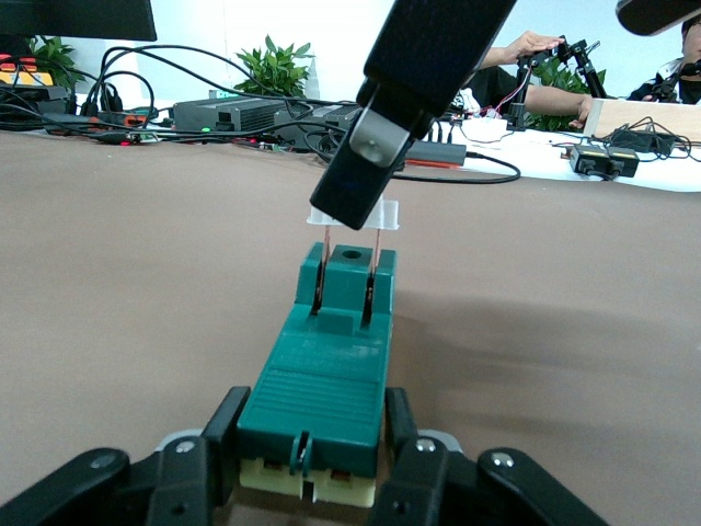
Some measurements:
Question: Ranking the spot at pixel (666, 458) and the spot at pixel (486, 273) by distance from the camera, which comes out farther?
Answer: The spot at pixel (486, 273)

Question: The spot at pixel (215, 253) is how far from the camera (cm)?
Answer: 30.5 centimetres

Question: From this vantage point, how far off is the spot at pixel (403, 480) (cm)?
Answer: 9.6 centimetres

